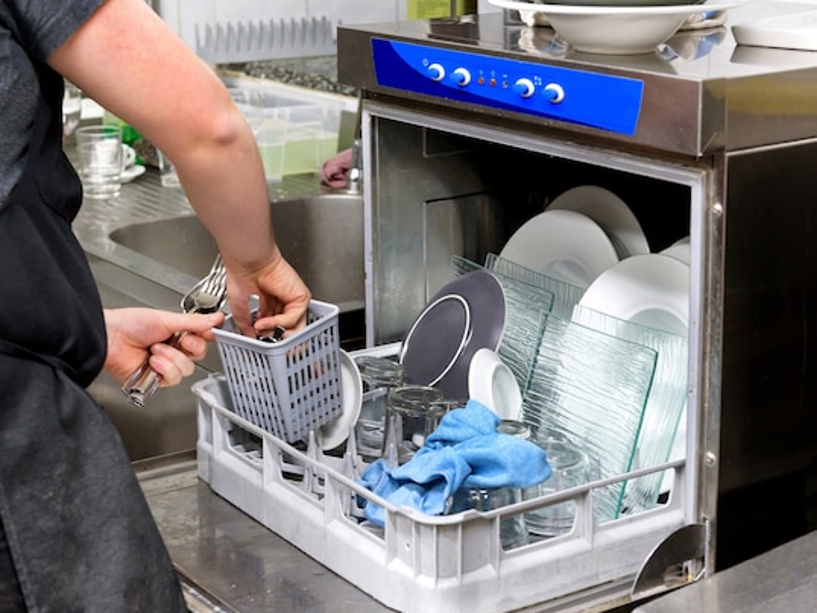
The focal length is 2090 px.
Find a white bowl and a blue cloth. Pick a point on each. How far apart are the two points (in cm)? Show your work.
White bowl: at (615, 31), depth ~ 239.8 cm
Blue cloth: at (456, 465), depth ~ 236.4 cm
Offset in the image plane ~ 52.9 cm
Depth offset = 239.8 - 236.4 = 3.4 cm
Distance = sqrt(offset in the image plane**2 + depth offset**2) = sqrt(52.9**2 + 3.4**2) = 53.0 cm
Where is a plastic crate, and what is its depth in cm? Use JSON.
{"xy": [425, 543], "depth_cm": 229.0}
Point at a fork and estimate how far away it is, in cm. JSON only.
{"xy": [190, 304], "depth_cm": 273.0}
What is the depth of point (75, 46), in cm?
220.5
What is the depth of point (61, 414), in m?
2.274
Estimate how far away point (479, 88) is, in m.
2.518
